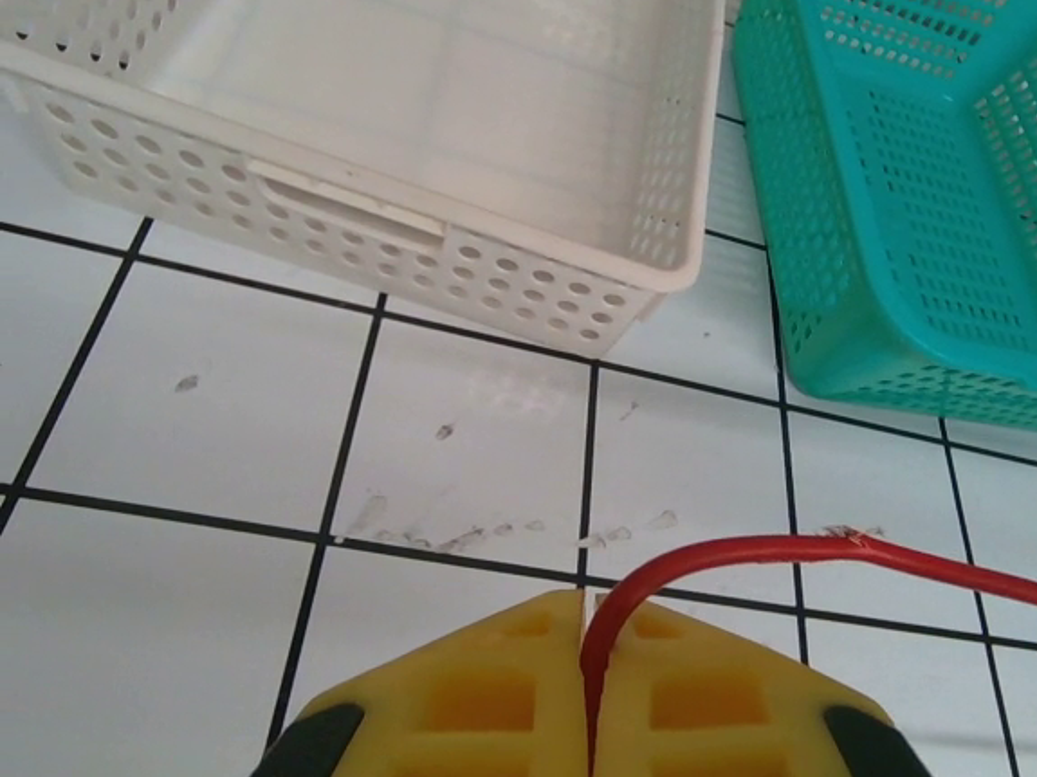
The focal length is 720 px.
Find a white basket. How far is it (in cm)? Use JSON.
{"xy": [458, 123], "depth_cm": 37.1}
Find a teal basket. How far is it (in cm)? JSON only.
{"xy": [947, 91], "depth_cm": 52.7}
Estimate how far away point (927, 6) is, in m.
0.484
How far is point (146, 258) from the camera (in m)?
0.287
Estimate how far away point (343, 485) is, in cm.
27.0
